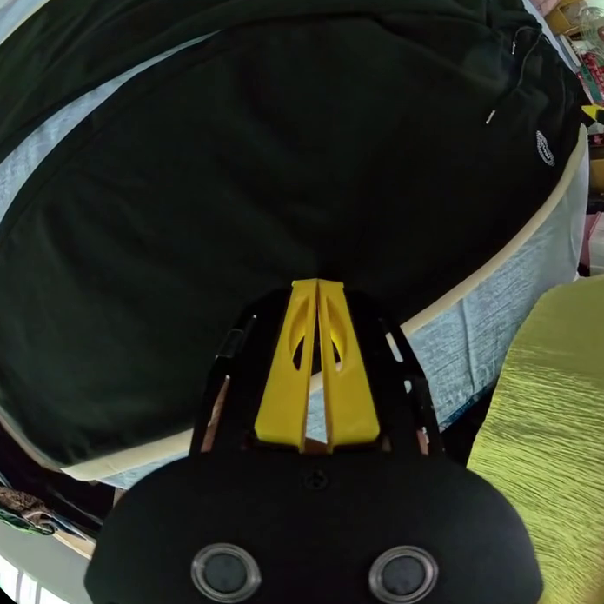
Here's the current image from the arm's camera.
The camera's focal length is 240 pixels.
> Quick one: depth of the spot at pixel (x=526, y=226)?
24.4 cm.
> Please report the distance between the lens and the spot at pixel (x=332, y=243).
21.8 cm.
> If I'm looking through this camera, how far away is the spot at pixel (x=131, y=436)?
24.1 cm.
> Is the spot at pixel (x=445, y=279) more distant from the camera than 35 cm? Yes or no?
No.
